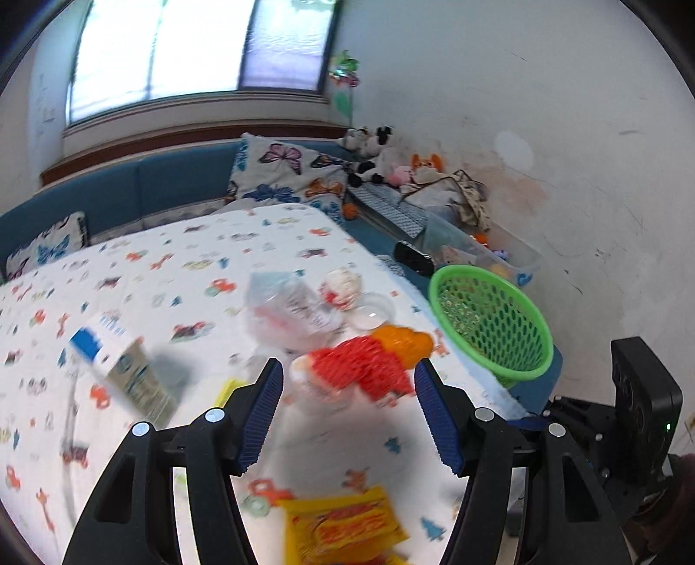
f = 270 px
is the point at x=535, y=157 closer than 40 cm to the camera
Answer yes or no.
No
Is the point at x=409, y=122 further back in the scene than the point at x=137, y=325? Answer yes or no.
Yes
Let me know whether the point at x=328, y=289 is farther from the camera than 60 cm. Answer yes or no.
No
Taking depth into account, what's the distance between the point at x=137, y=325 and the point at x=328, y=289, in centimetres?
26.5
Is the point at x=281, y=303 or is the point at x=238, y=205 the farther one from the camera?
point at x=238, y=205
